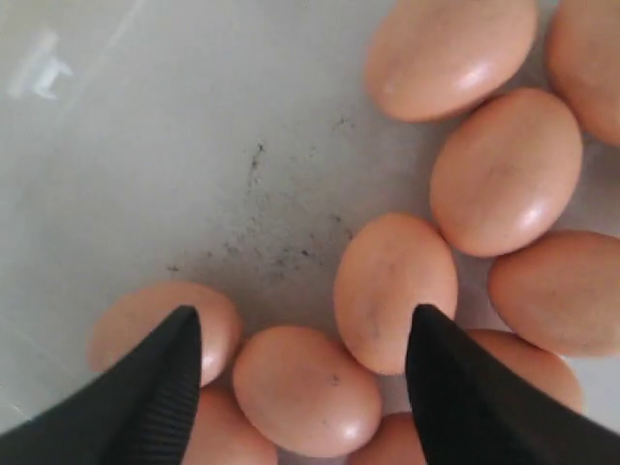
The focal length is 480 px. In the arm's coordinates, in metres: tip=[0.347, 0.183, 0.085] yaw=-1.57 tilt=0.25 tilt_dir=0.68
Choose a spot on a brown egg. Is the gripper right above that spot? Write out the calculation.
Brown egg: at (507, 170)
Spot straight below the gripper: (336, 254)
Error right in the picture ≈ 0.056 m
Error up in the picture ≈ 0.042 m
Picture right, in the arm's axes = (cos(yaw), sin(yaw)) = (cos(-1.57), sin(-1.57)) = (0.001, -1.000)
Picture up, in the arm's axes = (-sin(yaw), cos(yaw)) = (1.000, 0.001)
Move = error right · picture right + error up · picture up = 0.056 · (0.001, -1.000) + 0.042 · (1.000, 0.001) = (0.042, -0.056) m
New position = tip + move = (0.347, 0.183) + (0.042, -0.056) = (0.389, 0.127) m
Length of the move = √(0.042² + (-0.056)²) = 0.070 m
Lined up (within 0.02 m)? 0.070 ≥ 0.02, so no
